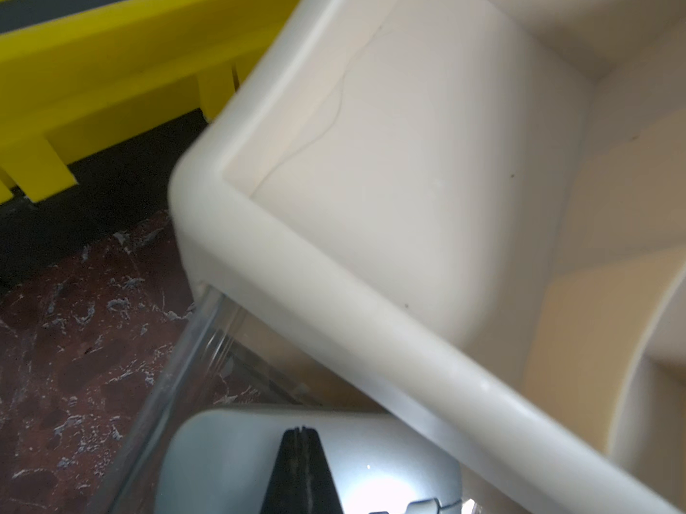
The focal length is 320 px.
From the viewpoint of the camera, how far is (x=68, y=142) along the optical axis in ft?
0.462

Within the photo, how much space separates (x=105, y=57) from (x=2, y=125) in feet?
0.168

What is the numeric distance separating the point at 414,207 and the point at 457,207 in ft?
0.045

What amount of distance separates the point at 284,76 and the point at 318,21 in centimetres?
1.4

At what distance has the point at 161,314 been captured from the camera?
0.862ft

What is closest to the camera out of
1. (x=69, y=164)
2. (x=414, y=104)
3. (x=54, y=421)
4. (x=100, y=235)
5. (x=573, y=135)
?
(x=414, y=104)

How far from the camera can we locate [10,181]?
0.430ft

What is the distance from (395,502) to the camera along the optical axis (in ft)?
0.324

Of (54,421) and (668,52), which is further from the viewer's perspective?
(54,421)

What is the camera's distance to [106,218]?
0.764ft

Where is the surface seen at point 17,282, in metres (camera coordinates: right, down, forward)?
(-0.260, 0.019, 0.225)

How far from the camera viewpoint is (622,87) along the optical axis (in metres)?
0.126

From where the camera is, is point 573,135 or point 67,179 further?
point 67,179

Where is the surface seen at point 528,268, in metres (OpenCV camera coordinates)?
(0.052, 0.003, 0.102)

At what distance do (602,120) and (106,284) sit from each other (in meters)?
0.324

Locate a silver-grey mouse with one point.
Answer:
(238, 471)

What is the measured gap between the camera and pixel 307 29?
0.063 m

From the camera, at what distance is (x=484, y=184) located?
10.5 cm
